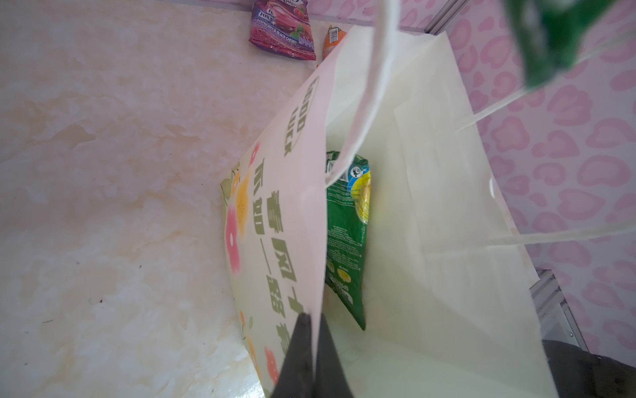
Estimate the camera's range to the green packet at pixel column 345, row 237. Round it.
About 9 in.
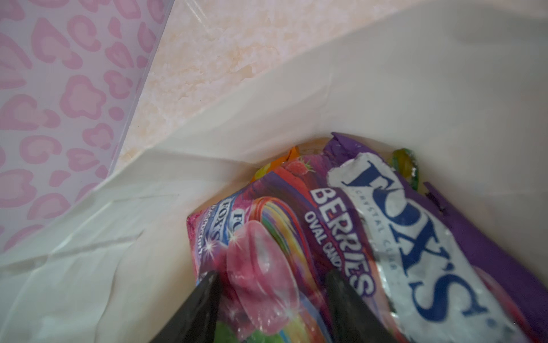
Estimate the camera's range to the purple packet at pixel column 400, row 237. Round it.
About 3 in.
